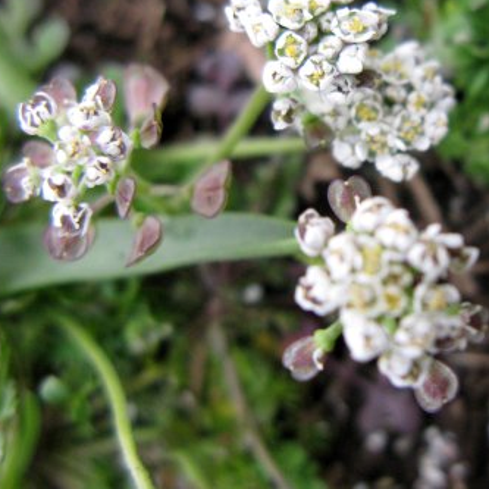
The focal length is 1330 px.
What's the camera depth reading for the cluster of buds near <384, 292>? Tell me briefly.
12.7 centimetres or so.
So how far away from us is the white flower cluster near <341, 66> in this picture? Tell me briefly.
About 14.1 centimetres from the camera.
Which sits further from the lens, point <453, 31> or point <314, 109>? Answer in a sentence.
The more distant is point <453, 31>.
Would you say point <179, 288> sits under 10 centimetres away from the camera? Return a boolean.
False
